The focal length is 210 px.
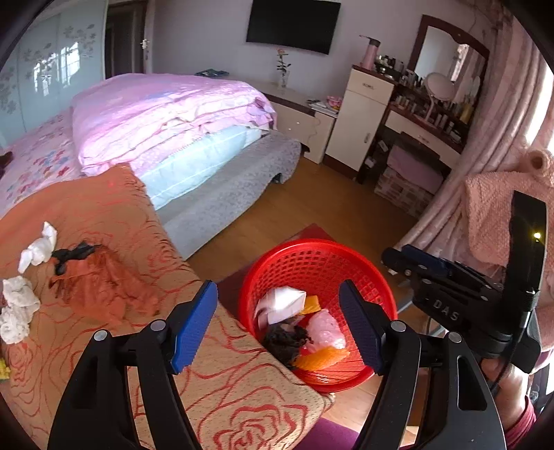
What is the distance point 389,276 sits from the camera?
0.95 meters

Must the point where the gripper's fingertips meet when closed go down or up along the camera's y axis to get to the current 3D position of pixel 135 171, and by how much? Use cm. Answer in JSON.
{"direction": "up", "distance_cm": 21.7}

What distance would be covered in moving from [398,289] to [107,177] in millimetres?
1148

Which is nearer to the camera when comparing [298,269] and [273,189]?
[298,269]

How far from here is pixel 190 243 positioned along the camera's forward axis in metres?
0.81

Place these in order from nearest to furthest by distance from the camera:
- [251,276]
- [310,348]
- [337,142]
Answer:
[251,276] < [310,348] < [337,142]

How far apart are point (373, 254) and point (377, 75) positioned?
1046 mm

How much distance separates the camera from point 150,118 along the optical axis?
0.51m

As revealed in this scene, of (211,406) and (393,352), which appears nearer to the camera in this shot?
(393,352)

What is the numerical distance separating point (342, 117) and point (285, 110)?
0.44 metres

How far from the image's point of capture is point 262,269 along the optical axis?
0.26m

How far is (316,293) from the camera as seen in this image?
0.37 metres

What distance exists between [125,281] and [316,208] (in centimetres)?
112.1

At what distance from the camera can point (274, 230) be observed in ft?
3.38

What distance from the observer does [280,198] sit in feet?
3.88

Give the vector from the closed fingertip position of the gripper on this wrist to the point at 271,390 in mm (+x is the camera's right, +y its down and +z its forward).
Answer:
(-4, 90, 1)

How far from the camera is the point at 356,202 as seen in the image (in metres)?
1.29

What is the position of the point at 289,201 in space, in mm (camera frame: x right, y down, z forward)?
(73, -159, 1179)

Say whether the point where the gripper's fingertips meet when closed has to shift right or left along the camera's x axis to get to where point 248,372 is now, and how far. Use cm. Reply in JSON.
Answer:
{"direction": "left", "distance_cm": 2.2}

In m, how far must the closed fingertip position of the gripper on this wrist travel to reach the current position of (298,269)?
0.21

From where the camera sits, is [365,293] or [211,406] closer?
[211,406]

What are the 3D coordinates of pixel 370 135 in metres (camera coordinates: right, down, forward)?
(0.600, -0.609, 1.183)

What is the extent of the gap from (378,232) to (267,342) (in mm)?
1058

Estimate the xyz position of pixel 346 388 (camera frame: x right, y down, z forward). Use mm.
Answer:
(74, 168, 174)

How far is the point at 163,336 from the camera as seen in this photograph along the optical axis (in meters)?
0.07

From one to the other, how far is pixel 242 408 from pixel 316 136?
5.097ft

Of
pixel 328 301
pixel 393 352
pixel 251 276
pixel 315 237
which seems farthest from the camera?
pixel 315 237
